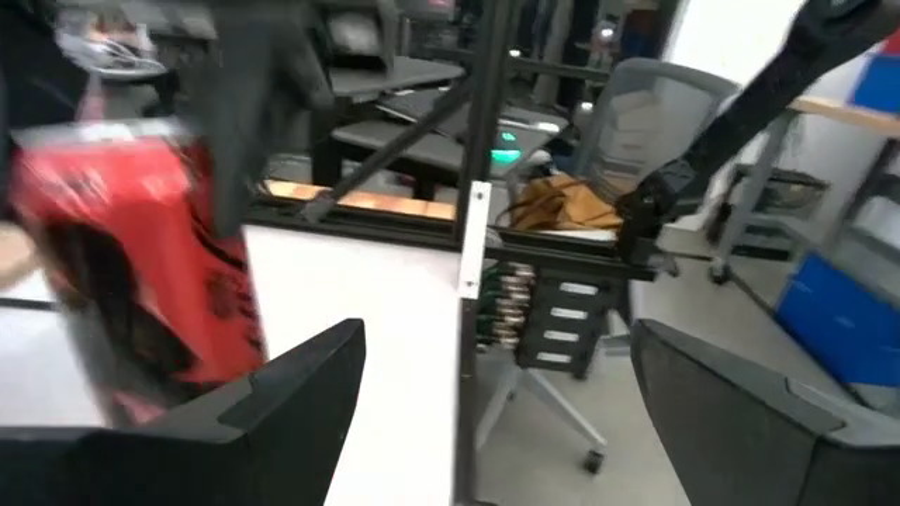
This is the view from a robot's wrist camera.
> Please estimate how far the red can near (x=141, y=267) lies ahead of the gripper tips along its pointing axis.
around 1.6 inches
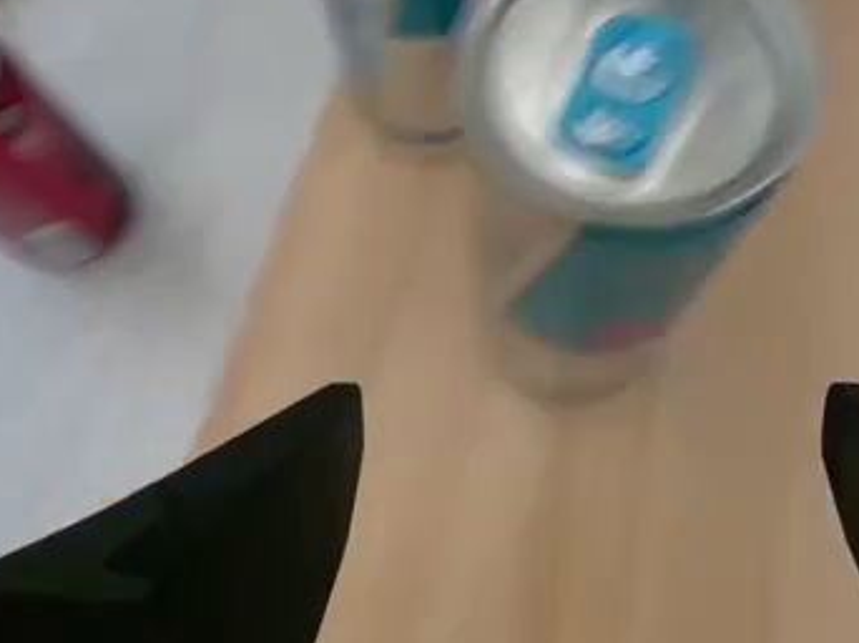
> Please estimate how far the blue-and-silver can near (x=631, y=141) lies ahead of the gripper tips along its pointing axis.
around 0.5 inches
